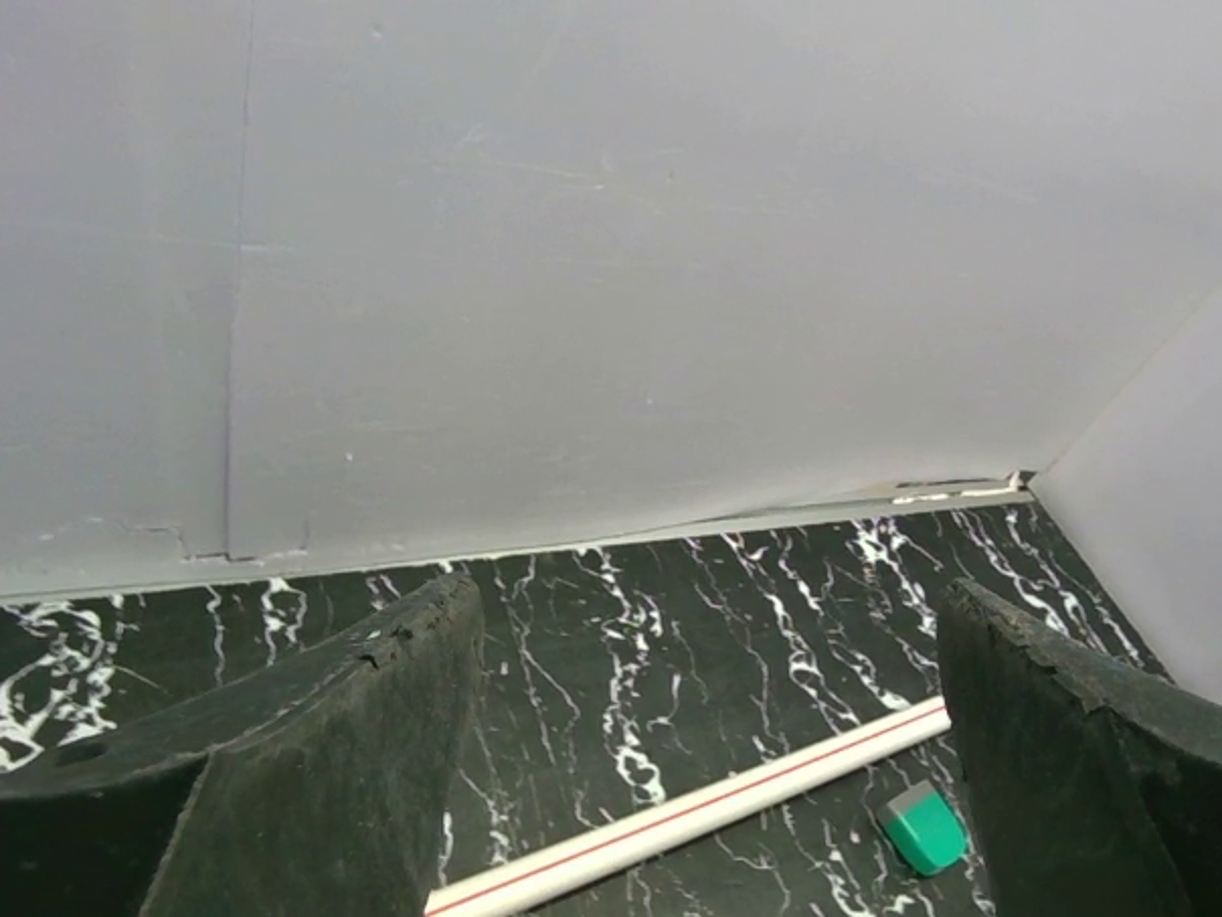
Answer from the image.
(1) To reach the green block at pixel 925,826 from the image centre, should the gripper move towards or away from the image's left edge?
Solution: Away from.
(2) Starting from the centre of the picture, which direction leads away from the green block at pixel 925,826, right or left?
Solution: Left.
